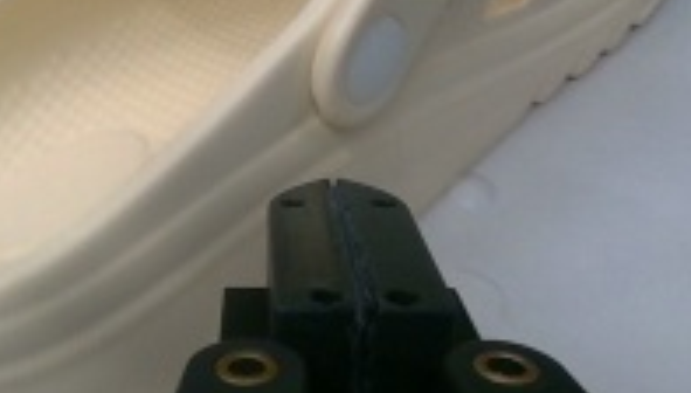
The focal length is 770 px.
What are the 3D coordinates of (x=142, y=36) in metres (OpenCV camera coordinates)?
(-0.054, -0.042, 0.198)

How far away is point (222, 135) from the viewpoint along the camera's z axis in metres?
0.118

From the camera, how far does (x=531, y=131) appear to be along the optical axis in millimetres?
212

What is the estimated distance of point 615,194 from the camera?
0.196 meters

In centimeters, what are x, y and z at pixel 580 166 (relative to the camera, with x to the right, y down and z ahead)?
(5.9, -0.7, 20.3)

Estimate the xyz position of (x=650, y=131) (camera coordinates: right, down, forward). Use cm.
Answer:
(7.8, -1.7, 21.0)

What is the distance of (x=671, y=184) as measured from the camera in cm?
19.7

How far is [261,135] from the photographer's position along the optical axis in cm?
12.1

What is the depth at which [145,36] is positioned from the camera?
198 millimetres

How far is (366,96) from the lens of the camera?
0.441 ft

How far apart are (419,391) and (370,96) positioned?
68 mm

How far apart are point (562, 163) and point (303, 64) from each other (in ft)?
0.332

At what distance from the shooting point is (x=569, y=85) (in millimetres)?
222

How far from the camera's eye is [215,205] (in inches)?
4.98
